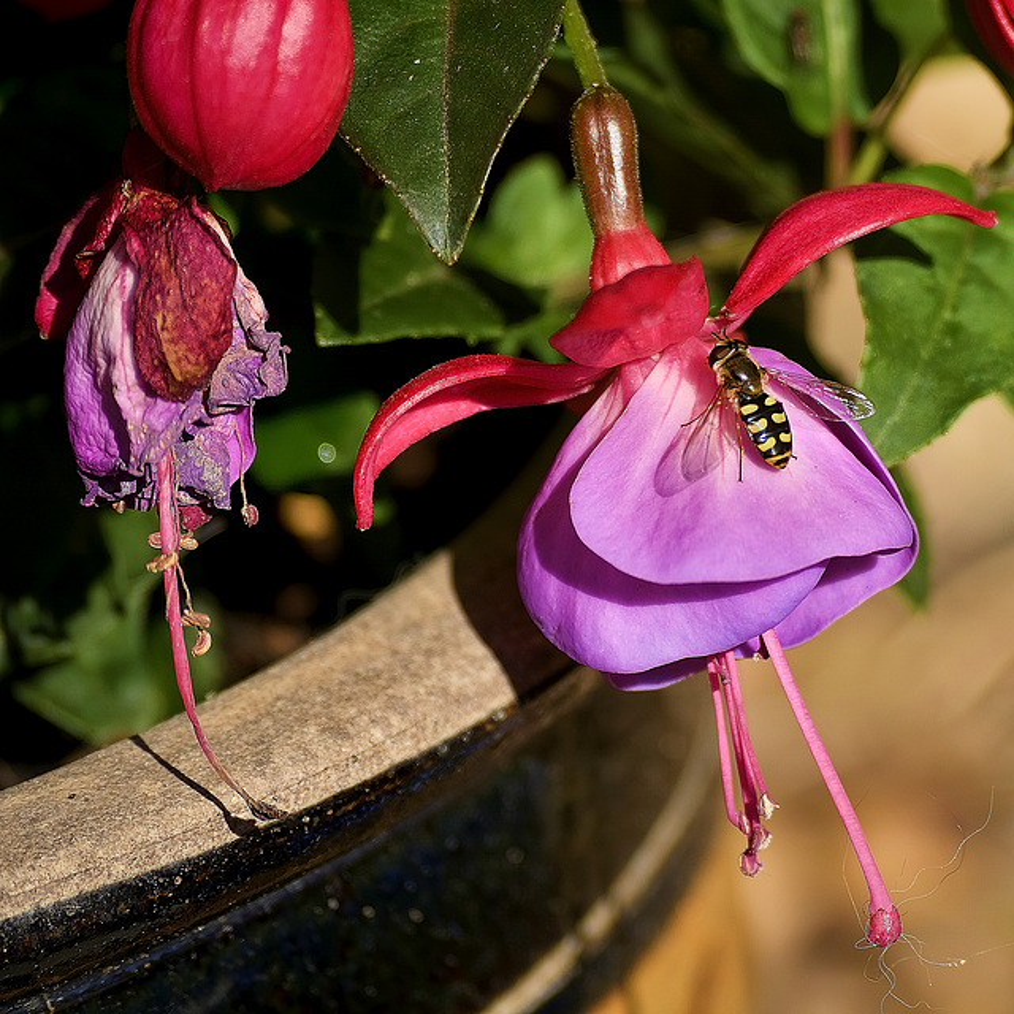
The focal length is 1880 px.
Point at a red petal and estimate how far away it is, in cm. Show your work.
Location: (832, 232)
Edges: (721, 314), (946, 194)
Size in the image = √((946 - 721)² + (314 - 194)²) = 255 px
True size ≈ 1.9 cm
Distance from the camera = focal length × true size / size in the image = 1880 × 1.9 / 255 = 14.0 cm
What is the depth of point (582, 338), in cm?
13.5
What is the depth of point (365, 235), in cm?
18.1
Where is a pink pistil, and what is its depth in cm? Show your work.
Location: (178, 625)
Edges: (159, 463), (254, 815)
Size in the image = √((254 - 159)² + (815 - 463)²) = 365 px
True size ≈ 2.6 cm
Distance from the camera = focal length × true size / size in the image = 1880 × 2.6 / 365 = 13.4 cm
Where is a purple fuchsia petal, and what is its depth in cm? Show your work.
Location: (716, 503)
Edges: (580, 471), (910, 518)
Size in the image = √((910 - 580)² + (518 - 471)²) = 333 px
True size ≈ 2.4 cm
Distance from the camera = focal length × true size / size in the image = 1880 × 2.4 / 333 = 13.5 cm
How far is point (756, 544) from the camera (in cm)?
13.0
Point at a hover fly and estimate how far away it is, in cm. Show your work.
Location: (758, 409)
Edges: (685, 425), (854, 388)
Size in the image = √((854 - 685)² + (425 - 388)²) = 173 px
True size ≈ 1.2 cm
Distance from the camera = focal length × true size / size in the image = 1880 × 1.2 / 173 = 13.0 cm
